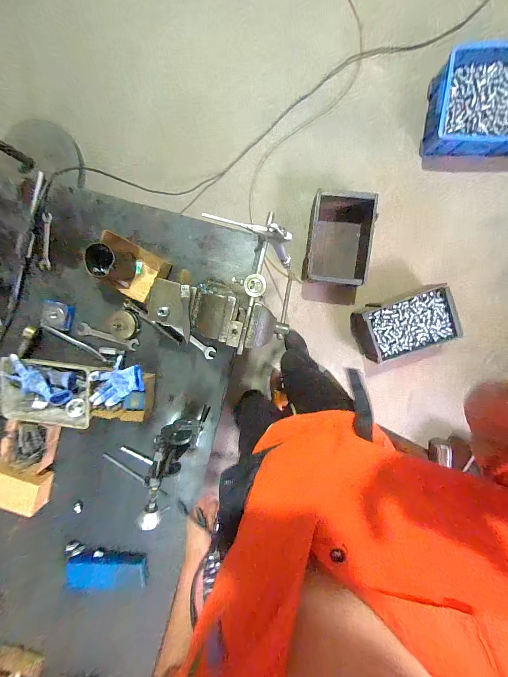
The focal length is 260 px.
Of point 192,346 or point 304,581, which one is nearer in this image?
point 304,581

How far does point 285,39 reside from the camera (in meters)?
1.16

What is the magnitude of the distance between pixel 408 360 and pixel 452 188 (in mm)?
798

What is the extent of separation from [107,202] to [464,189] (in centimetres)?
142.7

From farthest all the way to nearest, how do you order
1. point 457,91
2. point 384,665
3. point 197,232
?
point 457,91
point 197,232
point 384,665

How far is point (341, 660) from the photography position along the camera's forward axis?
0.15m

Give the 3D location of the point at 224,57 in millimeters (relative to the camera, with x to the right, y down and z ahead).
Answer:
(-138, -1328, 1206)

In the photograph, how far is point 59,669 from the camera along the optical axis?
0.90 meters

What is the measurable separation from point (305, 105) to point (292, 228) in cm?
51.5

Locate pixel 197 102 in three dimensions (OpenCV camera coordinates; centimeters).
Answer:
(-28.5, -118.4, 128.1)

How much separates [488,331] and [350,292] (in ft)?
2.57

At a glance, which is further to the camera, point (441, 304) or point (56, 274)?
point (441, 304)

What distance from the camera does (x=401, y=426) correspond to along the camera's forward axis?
1.22m

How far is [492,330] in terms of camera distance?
4.270 feet

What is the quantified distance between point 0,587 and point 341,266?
1.74 metres

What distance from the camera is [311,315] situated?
1.24 meters

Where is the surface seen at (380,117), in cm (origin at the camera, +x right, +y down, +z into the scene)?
(55.5, -97.1, 112.4)

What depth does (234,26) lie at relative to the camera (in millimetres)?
1149

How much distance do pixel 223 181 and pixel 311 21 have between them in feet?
2.49

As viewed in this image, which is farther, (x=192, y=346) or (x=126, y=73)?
(x=126, y=73)

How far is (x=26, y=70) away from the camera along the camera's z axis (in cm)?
107.6

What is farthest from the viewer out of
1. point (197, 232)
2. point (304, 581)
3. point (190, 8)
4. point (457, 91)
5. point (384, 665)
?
point (190, 8)

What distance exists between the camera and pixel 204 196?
3.929 feet
